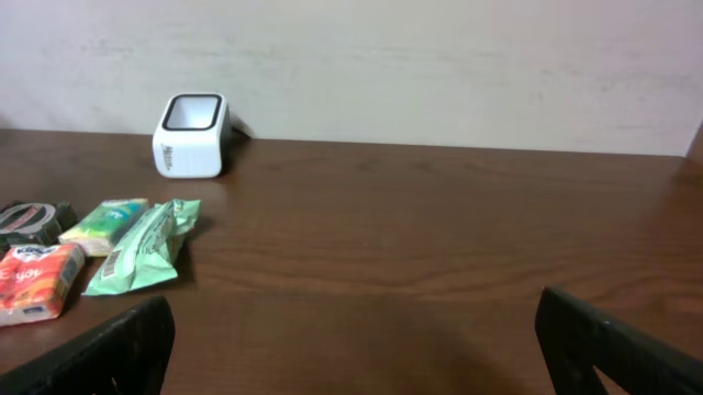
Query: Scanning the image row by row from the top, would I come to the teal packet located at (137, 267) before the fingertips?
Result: Yes.
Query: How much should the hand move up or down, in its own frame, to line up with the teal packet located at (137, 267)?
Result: Down by 0.107 meters.
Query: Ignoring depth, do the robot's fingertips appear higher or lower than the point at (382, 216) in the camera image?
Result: Lower.
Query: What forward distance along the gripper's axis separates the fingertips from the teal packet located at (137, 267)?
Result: 0.173 meters.
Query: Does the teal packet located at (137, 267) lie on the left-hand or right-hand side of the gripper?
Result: Left.
